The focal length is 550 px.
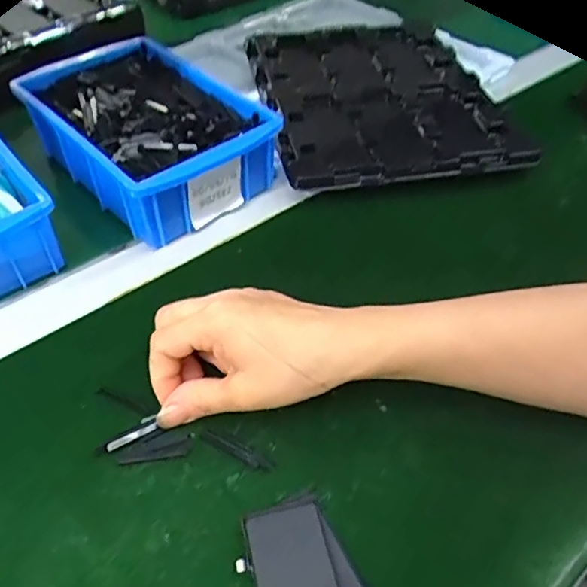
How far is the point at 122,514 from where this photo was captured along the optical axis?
0.284 metres

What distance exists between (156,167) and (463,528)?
1.005 ft

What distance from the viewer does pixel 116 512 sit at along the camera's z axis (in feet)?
0.932

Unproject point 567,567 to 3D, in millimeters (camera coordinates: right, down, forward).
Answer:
(135, 135, 269)

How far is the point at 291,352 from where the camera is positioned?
0.287 meters

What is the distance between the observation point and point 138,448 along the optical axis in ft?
1.011

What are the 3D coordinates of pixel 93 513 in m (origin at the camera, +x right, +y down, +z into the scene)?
(-0.103, 0.114, 0.284)

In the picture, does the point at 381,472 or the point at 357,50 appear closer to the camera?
the point at 381,472

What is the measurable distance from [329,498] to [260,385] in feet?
0.234

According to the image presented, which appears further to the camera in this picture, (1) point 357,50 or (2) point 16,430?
(1) point 357,50

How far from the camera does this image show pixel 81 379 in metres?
0.342

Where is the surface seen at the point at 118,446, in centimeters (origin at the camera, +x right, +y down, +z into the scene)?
(-9.8, 8.5, 30.6)

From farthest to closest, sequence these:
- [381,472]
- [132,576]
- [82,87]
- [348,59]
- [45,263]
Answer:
[348,59], [82,87], [45,263], [381,472], [132,576]

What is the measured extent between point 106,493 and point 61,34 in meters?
0.494

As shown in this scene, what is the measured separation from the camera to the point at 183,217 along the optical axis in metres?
0.418

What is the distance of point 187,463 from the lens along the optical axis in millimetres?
303

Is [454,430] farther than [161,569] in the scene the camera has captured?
Yes

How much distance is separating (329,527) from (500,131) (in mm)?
425

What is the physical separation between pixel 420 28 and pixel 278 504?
0.611 m

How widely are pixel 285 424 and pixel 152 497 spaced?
82 mm

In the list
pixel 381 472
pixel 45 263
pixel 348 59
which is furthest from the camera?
pixel 348 59

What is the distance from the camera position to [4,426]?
1.040 feet

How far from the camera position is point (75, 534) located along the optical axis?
27.7 cm
